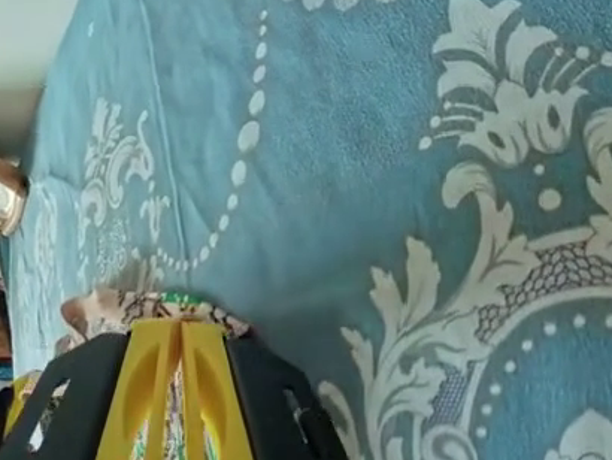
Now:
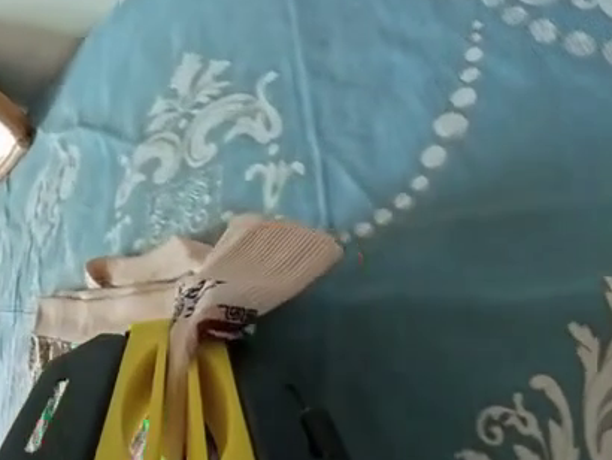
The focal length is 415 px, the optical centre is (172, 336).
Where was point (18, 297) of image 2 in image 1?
[41, 334]
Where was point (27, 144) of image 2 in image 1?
[25, 193]
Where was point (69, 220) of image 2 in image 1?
[58, 262]
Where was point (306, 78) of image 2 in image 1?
[163, 112]
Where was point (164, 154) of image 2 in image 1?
[97, 198]
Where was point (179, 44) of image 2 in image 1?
[94, 89]
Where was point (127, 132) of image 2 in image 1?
[75, 179]
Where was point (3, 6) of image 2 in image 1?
out of view
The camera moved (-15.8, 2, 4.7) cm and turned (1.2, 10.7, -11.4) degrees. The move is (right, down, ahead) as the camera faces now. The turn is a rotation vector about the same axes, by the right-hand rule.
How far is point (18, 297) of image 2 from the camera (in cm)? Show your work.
Same point in image 1: (41, 334)
Lens distortion: too large to triangulate
Depth by eye ≈ 87.2 cm
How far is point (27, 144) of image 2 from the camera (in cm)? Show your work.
Same point in image 1: (25, 193)
Lens distortion: too large to triangulate
Depth by eye ≈ 102.1 cm
